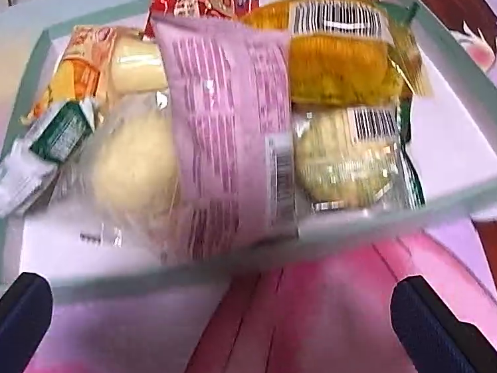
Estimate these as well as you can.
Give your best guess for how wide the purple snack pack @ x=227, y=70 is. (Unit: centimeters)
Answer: 4.6 cm
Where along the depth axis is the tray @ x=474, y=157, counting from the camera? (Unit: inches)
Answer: 7.9 in
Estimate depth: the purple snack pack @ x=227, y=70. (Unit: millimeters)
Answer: 149 mm
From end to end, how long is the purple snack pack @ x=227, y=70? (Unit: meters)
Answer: 0.090 m
